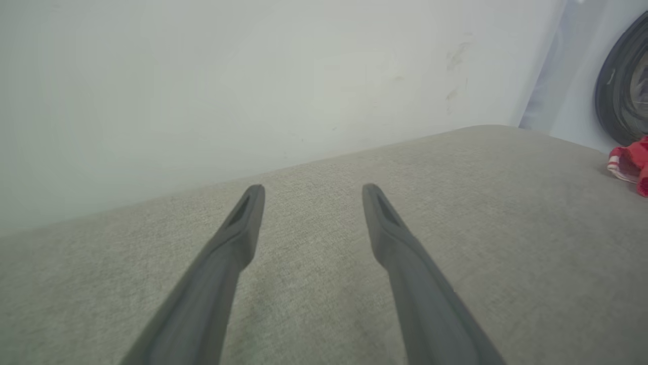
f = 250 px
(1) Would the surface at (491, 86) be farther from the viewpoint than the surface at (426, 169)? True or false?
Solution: true
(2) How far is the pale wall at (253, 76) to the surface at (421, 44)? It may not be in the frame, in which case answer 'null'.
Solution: approximately 0.370m
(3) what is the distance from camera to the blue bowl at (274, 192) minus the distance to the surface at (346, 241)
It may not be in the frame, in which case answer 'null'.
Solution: null
